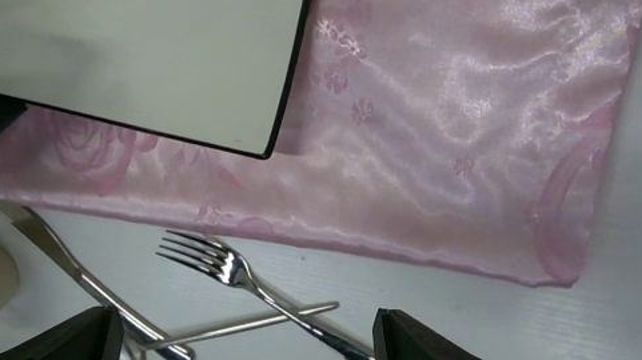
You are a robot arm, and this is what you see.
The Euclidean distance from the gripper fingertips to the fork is 21.6 cm.
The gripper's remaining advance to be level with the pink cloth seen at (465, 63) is 16.5 cm.
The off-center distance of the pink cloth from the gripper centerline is 10.7 cm right.
